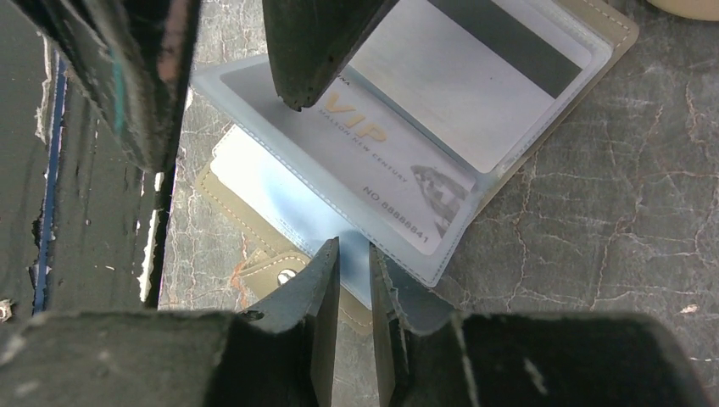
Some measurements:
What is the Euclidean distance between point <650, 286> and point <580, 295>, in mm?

Roughly 25 millimetres.

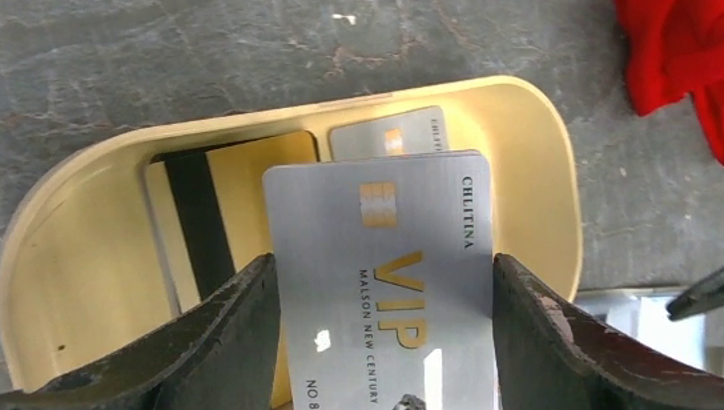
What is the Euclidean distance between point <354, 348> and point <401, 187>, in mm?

Roughly 44 millimetres.

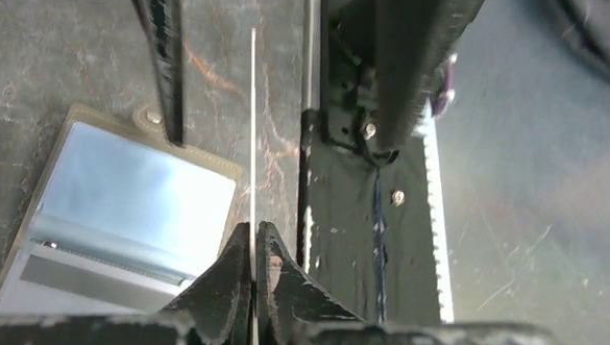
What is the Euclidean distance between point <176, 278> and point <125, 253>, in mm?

Roughly 30 millimetres.

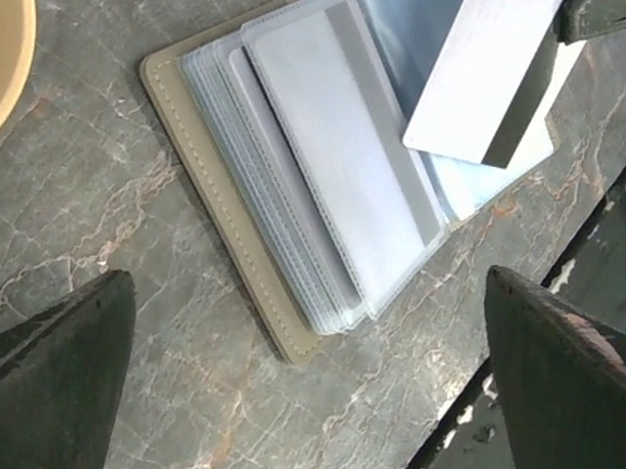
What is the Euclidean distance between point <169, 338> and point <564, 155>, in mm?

Roughly 204 millimetres.

